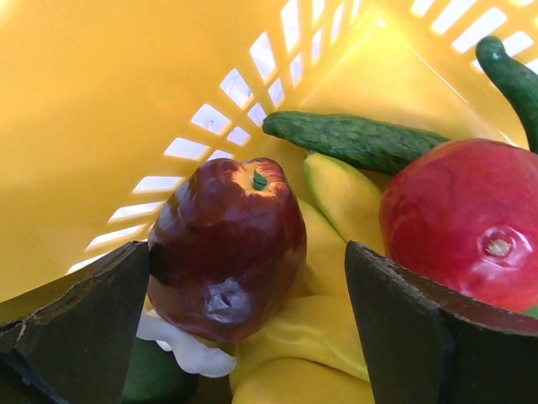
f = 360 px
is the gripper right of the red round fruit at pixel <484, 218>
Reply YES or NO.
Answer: NO
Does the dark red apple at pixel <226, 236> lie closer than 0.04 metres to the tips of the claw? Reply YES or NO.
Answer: YES
